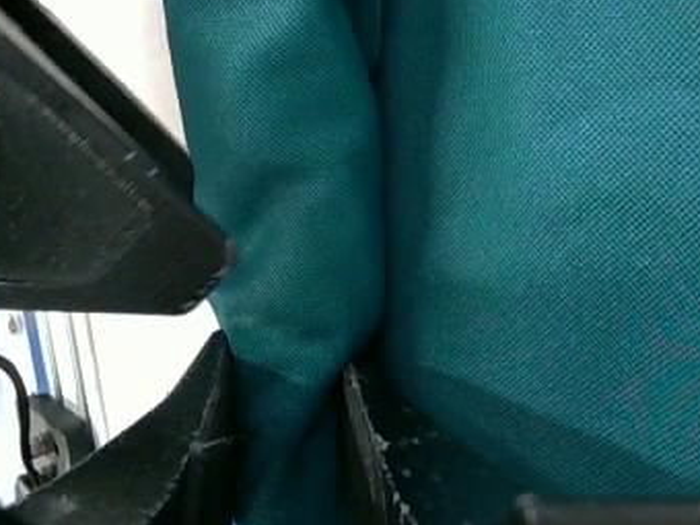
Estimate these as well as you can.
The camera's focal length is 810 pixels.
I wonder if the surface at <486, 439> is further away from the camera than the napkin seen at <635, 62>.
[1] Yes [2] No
1

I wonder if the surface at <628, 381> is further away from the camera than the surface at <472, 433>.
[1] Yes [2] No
2

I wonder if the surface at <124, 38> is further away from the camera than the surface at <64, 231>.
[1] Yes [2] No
1

